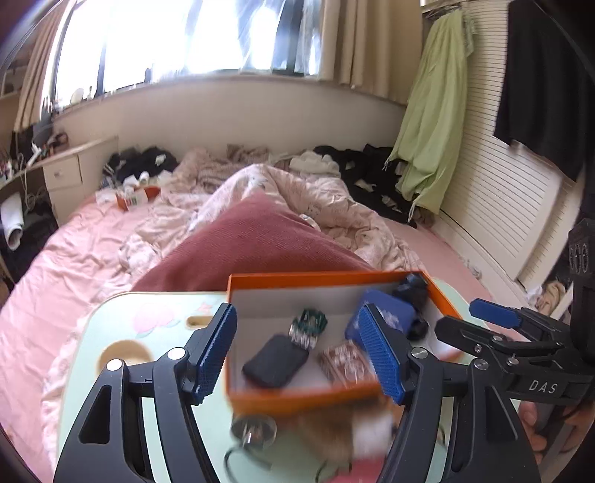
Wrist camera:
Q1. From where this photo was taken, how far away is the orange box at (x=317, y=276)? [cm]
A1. ~24.3 cm

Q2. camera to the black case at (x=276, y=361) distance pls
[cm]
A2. ~18.4 cm

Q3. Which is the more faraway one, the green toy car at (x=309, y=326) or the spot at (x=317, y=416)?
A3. the green toy car at (x=309, y=326)

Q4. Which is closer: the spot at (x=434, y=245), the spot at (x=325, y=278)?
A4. the spot at (x=325, y=278)

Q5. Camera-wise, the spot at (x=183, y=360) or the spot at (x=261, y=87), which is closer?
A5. the spot at (x=183, y=360)

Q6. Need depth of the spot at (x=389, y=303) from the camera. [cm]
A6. ~23.4 cm

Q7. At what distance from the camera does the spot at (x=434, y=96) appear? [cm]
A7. ~70.0 cm

